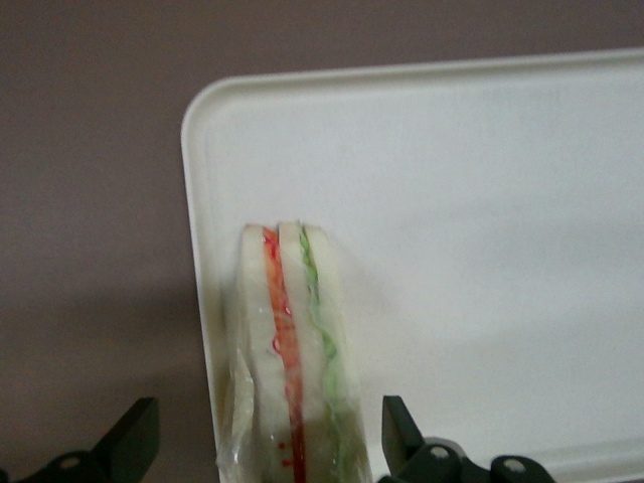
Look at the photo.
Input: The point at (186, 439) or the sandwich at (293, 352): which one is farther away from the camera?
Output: point at (186, 439)
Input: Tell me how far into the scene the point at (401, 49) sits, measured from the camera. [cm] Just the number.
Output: 24.2
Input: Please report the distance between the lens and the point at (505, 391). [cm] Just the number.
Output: 24.7
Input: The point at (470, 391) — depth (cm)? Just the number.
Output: 24.6
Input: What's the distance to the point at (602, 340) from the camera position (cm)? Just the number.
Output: 25.2
